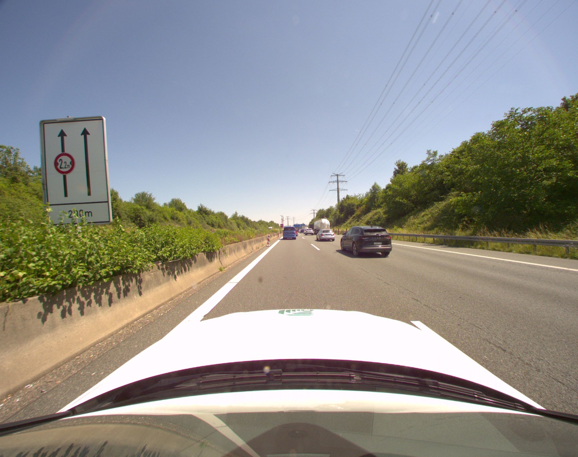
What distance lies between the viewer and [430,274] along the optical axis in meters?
6.75

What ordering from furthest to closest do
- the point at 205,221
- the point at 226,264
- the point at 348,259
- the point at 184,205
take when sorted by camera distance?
the point at 205,221, the point at 184,205, the point at 348,259, the point at 226,264

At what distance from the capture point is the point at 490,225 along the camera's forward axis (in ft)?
59.5

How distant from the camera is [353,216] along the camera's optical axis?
6563 cm

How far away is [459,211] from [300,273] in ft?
63.5

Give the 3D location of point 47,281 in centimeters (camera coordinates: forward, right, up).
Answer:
(259, -294, -64)

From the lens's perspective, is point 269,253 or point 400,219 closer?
point 269,253

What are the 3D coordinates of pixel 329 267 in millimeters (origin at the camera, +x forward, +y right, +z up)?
(8346, 1396, -1523)

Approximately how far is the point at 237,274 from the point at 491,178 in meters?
19.1

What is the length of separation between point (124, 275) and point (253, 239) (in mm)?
12549

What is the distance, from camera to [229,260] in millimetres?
9360

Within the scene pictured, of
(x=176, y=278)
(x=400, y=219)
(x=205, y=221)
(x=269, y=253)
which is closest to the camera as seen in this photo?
(x=176, y=278)

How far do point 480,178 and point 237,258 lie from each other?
1996cm

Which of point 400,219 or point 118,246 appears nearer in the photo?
point 118,246

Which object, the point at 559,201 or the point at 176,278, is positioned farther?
the point at 559,201

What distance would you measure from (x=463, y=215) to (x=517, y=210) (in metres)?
4.97

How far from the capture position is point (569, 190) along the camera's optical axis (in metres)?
15.1

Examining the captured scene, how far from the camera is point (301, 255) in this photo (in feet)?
39.9

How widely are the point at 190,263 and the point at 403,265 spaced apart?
7.62 meters

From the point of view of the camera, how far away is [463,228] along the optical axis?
20.4 meters

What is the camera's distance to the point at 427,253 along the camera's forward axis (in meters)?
12.0

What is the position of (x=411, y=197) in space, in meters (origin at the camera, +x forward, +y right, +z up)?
(34.73, 19.10, 4.73)

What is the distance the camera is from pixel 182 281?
5.38m
